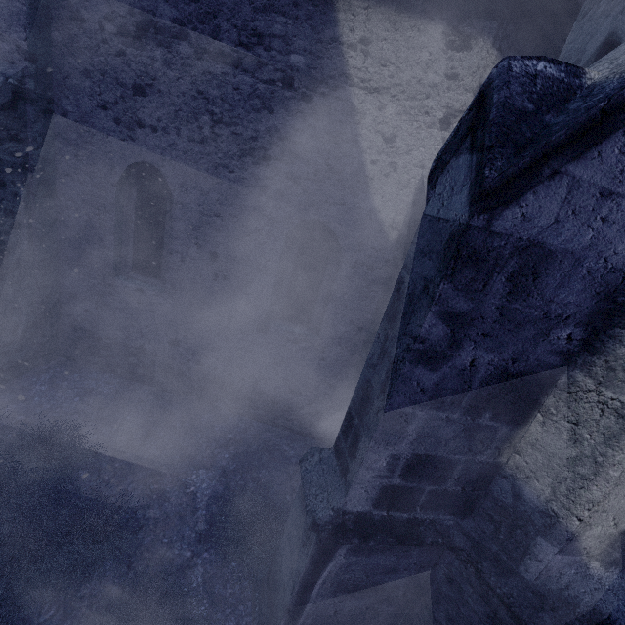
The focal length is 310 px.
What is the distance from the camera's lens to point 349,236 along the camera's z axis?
193 inches

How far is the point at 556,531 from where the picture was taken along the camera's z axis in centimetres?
210

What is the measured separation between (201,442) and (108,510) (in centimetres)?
167

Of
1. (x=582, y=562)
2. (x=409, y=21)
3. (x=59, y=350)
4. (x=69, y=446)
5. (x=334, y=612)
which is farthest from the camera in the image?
(x=59, y=350)

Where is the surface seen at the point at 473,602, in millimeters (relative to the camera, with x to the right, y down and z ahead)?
(1245, 2244, 2422)

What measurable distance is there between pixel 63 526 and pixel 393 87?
6.80m

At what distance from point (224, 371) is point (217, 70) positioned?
4.86m

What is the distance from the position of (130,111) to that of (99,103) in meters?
0.50

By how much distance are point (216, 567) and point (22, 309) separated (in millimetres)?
5263

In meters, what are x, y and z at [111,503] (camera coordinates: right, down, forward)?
(-2.65, 2.52, 4.12)

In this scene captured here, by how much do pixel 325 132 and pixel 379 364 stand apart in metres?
3.71

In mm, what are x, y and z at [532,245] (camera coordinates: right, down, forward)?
(1182, -359, 1677)

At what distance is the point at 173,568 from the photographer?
380 cm

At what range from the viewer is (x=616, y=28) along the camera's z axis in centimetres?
261

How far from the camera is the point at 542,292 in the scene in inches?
71.0

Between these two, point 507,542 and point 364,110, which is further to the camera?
point 364,110

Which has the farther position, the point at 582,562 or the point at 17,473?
the point at 17,473

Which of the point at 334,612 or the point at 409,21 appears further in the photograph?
the point at 409,21

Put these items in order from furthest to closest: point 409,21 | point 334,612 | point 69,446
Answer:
point 69,446 > point 409,21 > point 334,612

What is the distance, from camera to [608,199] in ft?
5.23

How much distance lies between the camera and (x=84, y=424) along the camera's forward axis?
16.0 feet

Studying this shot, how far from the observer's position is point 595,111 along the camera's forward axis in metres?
1.40

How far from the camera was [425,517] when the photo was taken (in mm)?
2510
